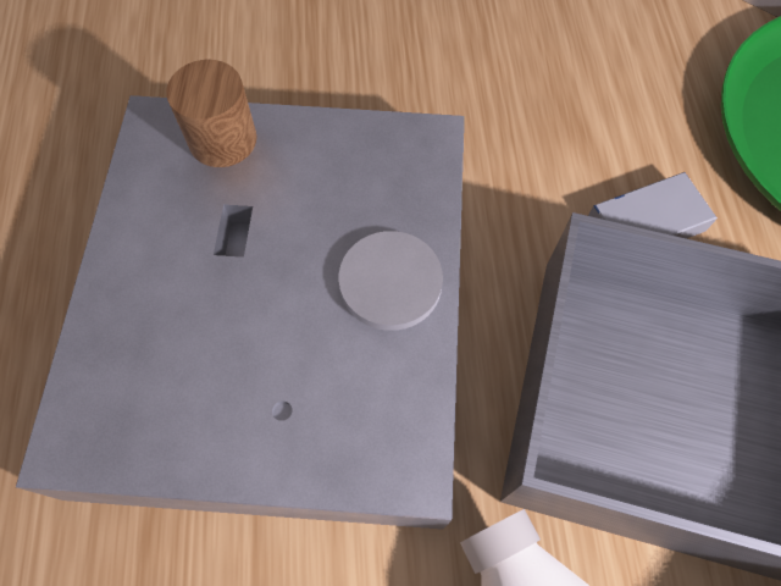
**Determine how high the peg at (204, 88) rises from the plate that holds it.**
approximately 4 centimetres

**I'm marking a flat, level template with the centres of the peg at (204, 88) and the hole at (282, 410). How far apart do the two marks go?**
approximately 14 centimetres

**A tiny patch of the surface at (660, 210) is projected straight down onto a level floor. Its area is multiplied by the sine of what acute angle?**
approximately 90°

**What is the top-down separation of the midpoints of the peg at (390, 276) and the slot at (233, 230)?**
approximately 8 centimetres

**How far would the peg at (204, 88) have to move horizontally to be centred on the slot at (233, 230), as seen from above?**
approximately 5 centimetres

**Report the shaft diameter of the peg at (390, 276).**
approximately 5 centimetres

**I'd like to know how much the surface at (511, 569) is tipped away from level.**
approximately 29°

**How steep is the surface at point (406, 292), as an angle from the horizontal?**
approximately 0°

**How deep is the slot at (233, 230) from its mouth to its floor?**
approximately 2 centimetres

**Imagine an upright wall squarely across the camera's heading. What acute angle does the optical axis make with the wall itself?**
approximately 24°

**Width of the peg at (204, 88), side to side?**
approximately 3 centimetres

